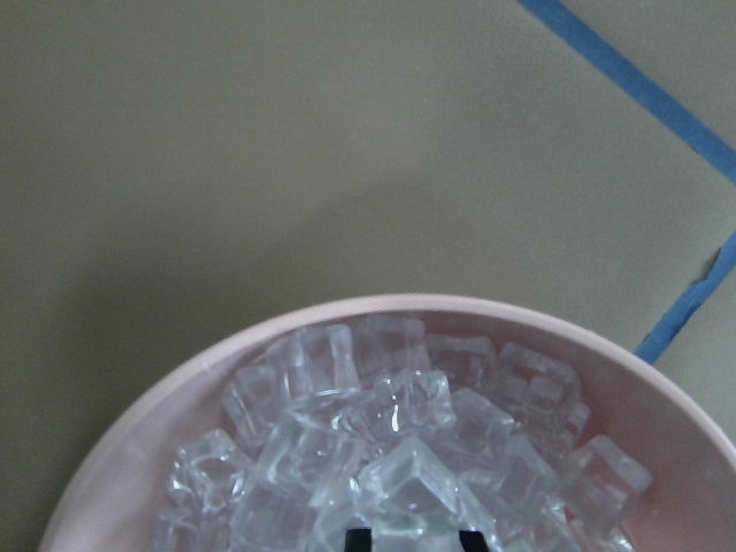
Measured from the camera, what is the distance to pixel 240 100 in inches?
8.43

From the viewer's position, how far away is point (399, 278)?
22.2cm

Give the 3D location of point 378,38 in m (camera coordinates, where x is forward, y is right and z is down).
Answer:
(0.212, 0.004, -0.094)

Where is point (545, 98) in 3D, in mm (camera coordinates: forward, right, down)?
(215, 71, -71)

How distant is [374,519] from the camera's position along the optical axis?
0.163 meters

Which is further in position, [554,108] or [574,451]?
[554,108]

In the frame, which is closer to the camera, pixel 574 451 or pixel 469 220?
pixel 574 451

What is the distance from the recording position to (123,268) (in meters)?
0.221

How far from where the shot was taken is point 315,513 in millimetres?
167

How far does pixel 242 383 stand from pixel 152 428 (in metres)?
0.033

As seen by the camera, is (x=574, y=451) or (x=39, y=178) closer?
(x=574, y=451)

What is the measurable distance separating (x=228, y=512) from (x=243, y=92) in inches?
6.15

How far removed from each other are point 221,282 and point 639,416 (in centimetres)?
16.1

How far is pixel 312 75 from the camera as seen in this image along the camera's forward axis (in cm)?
21.3

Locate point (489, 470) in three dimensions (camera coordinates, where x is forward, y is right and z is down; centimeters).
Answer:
(17.5, 3.9, 6.5)

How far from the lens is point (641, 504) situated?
0.182 m

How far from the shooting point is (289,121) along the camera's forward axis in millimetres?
215

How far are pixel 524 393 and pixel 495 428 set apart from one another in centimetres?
1.5

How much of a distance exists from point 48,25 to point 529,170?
0.202m

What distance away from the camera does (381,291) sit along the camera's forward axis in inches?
8.79
